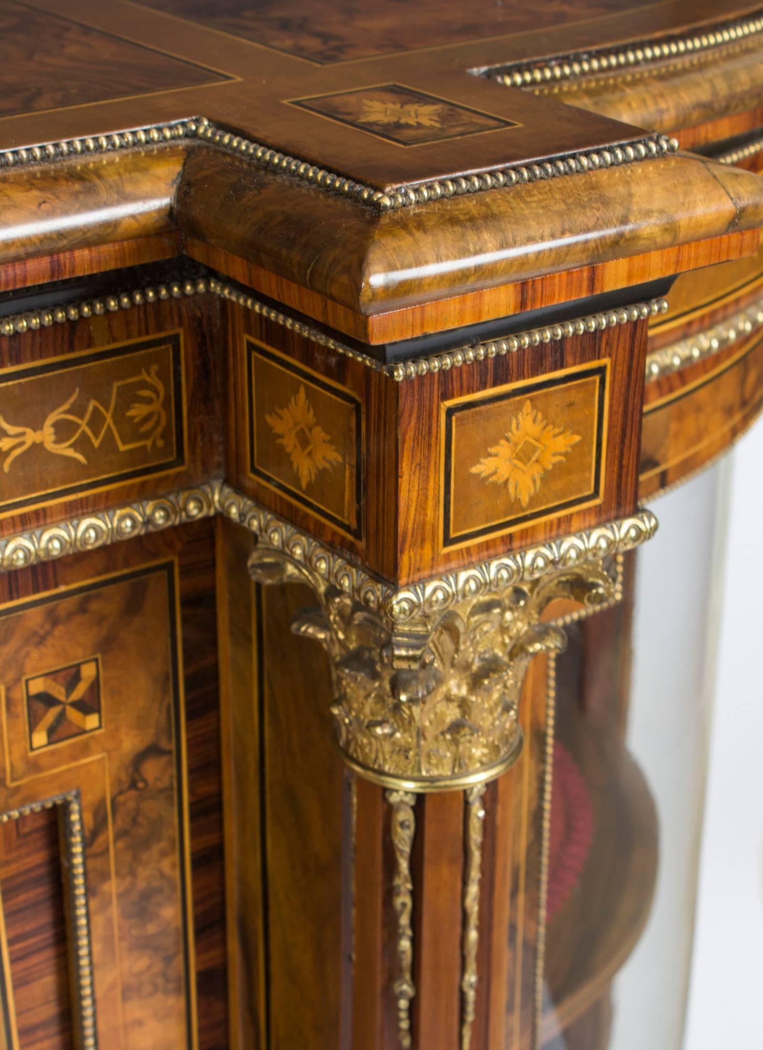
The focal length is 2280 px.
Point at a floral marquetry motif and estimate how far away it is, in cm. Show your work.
Location: (402, 113)
Edge pixels: (293, 101), (513, 126)
Size in pixels = sqrt((513 - 293)**2 + (126 - 101)**2) = 221 px
Physical size ~ 7.2 cm
Distance from the camera = focal length * physical size / size in pixels = 2280 * 7.2 / 221 = 74.3 cm
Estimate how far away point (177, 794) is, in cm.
85.5
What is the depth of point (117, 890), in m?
0.84
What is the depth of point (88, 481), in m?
0.76
